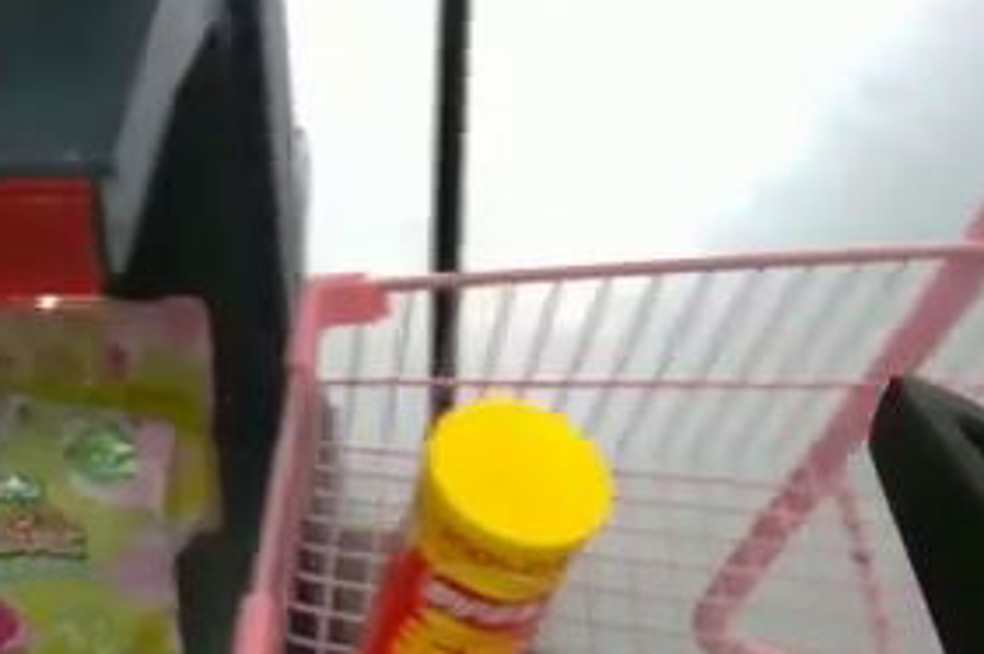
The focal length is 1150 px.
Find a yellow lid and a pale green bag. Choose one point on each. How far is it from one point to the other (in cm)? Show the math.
Yellow lid: at (516, 477), depth: about 40.7 cm
Pale green bag: at (64, 508), depth: about 60.8 cm
Offset in the image plane: about 21.0 cm
Depth offset = 60.8 - 40.7 = 20.1 cm
Distance = sqrt(offset in the image plane^2 + depth offset^2) = sqrt(21.0^2 + 20.1^2) = 29.1 cm
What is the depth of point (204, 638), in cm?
73.1
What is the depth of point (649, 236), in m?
1.926
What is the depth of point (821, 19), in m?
2.371
